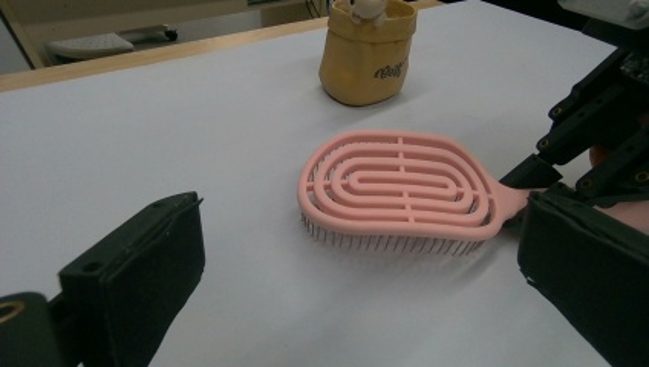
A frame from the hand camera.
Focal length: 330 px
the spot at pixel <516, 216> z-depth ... 196 mm.
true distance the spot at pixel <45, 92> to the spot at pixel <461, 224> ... 372 mm.
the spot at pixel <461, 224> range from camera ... 178 mm.
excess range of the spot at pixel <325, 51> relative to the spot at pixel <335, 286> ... 129 mm.
